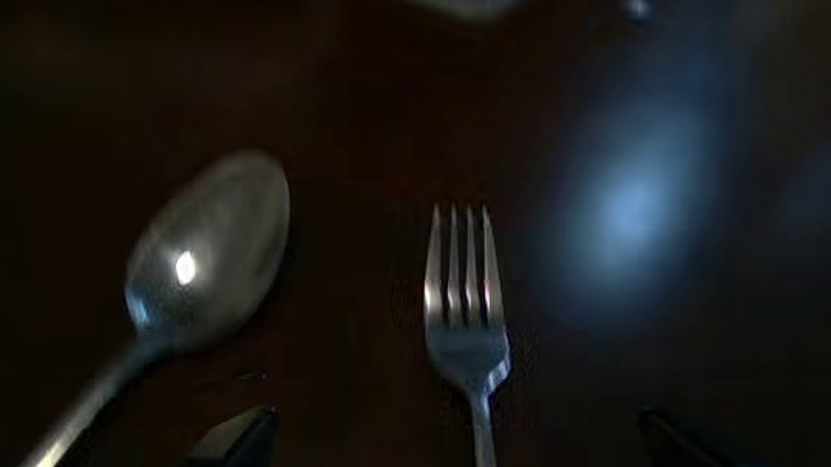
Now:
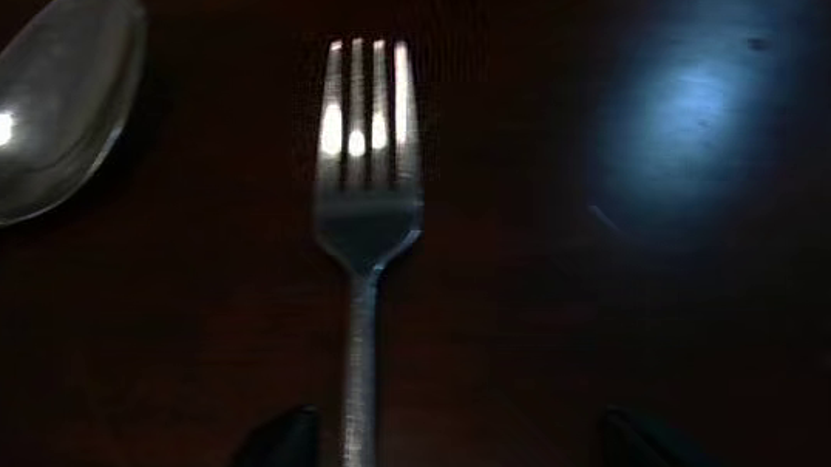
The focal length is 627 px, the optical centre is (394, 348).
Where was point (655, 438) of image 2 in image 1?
on the gripper
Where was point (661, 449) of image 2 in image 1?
on the gripper
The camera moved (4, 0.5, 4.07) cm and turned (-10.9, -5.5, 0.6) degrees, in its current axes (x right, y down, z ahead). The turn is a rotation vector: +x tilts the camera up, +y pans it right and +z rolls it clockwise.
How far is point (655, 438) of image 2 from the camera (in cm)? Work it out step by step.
Same point in image 1: it moves with the camera, so can't triangulate
Depth by eye ~ 9.0 cm
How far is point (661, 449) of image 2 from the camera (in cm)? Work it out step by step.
Same point in image 1: it moves with the camera, so can't triangulate
Depth by eye ~ 8.7 cm
